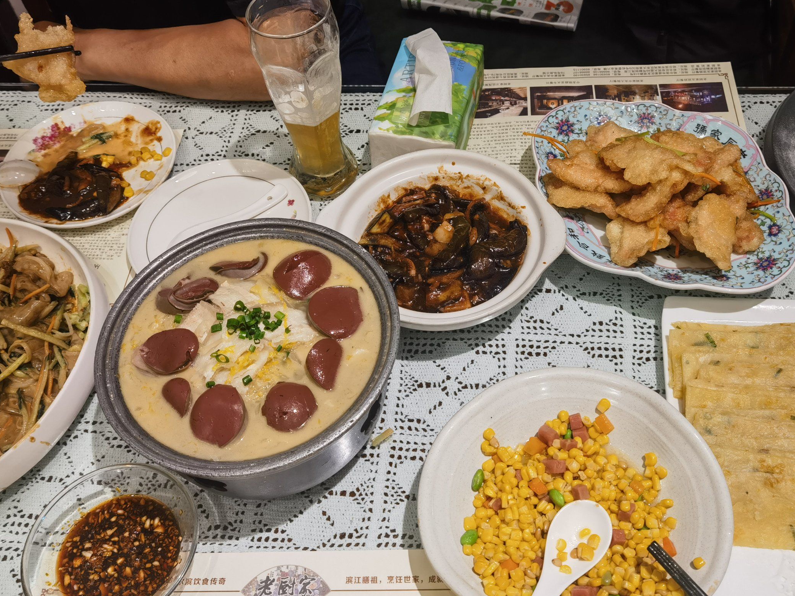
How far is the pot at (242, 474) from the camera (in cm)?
74.9
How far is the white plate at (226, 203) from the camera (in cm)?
87.3
